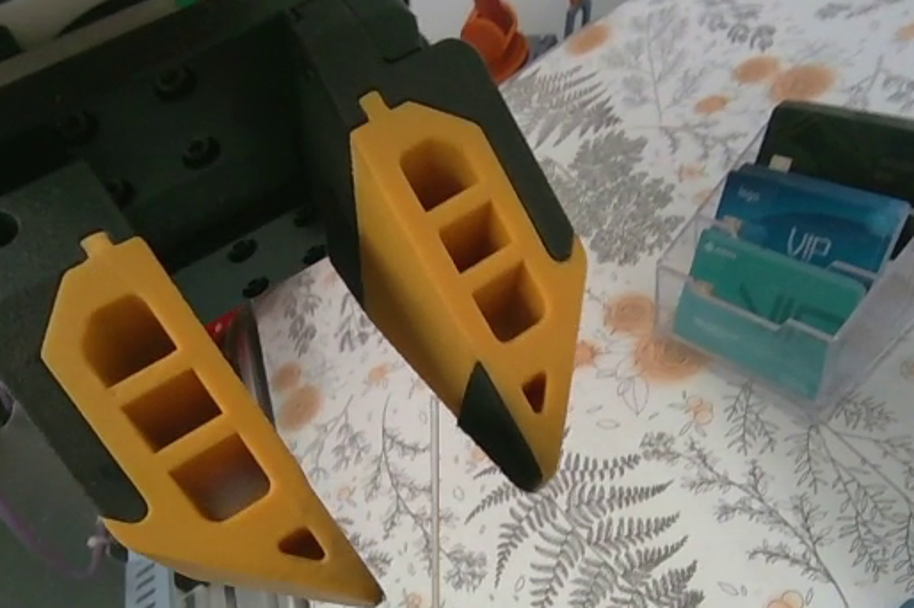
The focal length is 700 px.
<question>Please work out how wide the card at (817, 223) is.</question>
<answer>roughly 37 mm</answer>
